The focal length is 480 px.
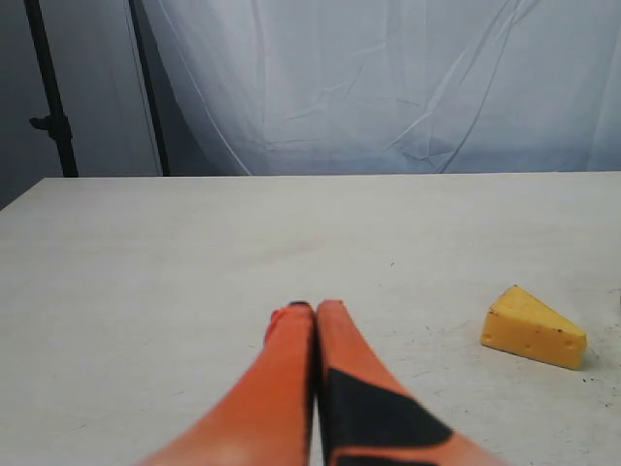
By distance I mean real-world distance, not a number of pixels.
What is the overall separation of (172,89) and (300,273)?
0.417m

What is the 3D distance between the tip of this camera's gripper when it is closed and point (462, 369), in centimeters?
27.7

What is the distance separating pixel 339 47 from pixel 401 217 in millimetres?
259

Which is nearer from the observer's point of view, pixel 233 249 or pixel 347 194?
pixel 233 249

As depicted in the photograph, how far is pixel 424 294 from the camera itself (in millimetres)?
435

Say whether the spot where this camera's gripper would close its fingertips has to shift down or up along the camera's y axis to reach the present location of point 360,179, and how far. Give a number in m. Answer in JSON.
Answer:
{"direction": "up", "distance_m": 0.076}

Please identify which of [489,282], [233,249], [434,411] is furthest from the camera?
[233,249]

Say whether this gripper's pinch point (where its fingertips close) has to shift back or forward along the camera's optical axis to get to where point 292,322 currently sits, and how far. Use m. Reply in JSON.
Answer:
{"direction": "back", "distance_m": 0.018}

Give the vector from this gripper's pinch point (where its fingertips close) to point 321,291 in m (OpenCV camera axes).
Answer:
(0.010, 0.042, 0.320)

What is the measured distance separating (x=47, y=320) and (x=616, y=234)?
0.572m

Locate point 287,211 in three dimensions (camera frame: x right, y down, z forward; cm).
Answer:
(-2.6, 0.0, 57.9)

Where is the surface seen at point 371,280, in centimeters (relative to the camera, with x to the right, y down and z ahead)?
(5.9, 6.6, 45.5)

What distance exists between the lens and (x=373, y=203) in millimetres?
593

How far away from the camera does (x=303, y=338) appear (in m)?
0.095

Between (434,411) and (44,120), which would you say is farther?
(44,120)

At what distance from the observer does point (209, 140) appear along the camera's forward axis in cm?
75.1

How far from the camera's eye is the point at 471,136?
705mm

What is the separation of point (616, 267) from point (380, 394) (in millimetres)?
486

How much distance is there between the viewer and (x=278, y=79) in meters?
0.673

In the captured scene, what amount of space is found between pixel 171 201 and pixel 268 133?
0.184m

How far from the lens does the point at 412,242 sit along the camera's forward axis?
513 millimetres

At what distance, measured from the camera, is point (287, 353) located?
8.9 centimetres

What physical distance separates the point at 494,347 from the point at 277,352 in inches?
13.11

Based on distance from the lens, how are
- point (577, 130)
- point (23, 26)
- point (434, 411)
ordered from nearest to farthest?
point (434, 411) → point (577, 130) → point (23, 26)

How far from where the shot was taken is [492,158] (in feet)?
2.361

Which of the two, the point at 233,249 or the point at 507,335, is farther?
the point at 233,249

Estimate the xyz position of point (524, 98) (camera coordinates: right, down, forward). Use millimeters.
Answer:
(303, -158, 677)
